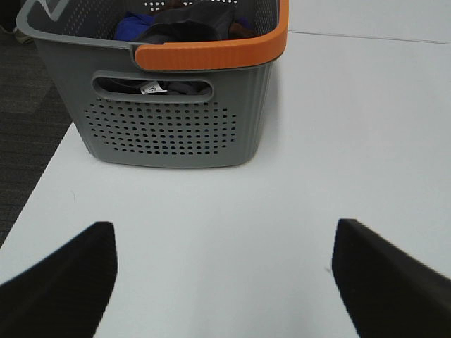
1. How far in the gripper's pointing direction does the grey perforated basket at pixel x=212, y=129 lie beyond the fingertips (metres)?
0.281 metres
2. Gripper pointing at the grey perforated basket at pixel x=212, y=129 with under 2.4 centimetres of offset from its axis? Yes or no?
no
